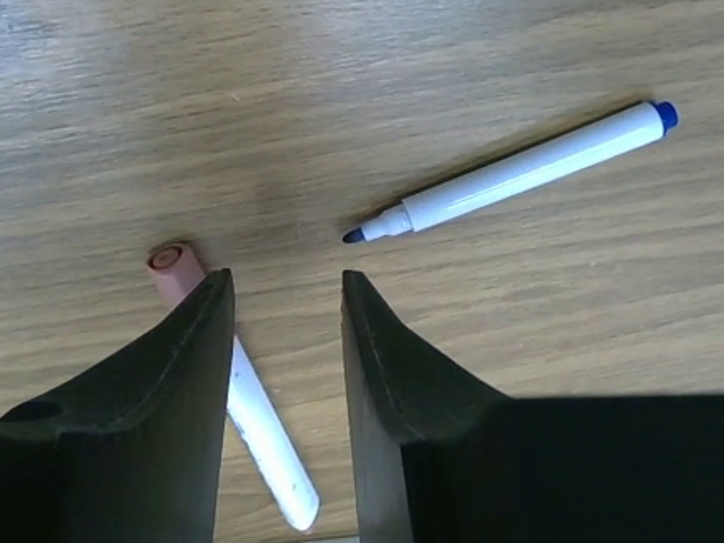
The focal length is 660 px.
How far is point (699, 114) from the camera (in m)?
0.171
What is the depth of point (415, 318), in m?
0.193
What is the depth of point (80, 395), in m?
0.080
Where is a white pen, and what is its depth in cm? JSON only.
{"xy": [643, 124], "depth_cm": 16.0}
